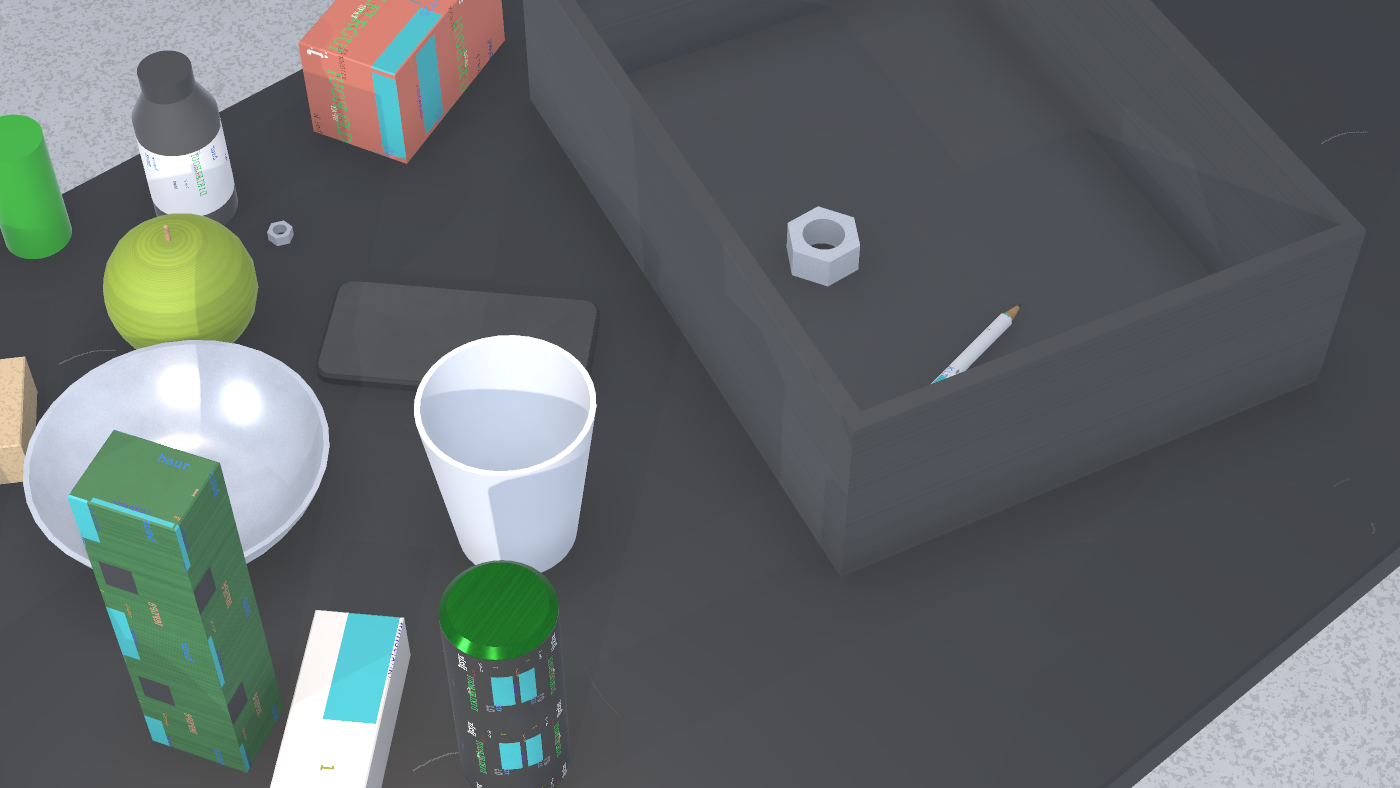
the bowl near (x=191, y=415) depth (from camera) ... 1.2 meters
spatial distance the can near (x=506, y=676) to the bowl near (x=191, y=415) ... 0.3 meters
sensor-to-box near (x=394, y=67) distance ... 1.3 meters
the bottle near (x=182, y=140) z-depth ... 1.3 meters
nearer item, the spot at (x=1156, y=435) vs the can near (x=506, y=676) ... the can near (x=506, y=676)
closest between the spot at (x=101, y=165) and the spot at (x=1106, y=326) ... the spot at (x=1106, y=326)
3D dist the spot at (x=101, y=165) to the bottle near (x=182, y=140) ... 1.4 meters
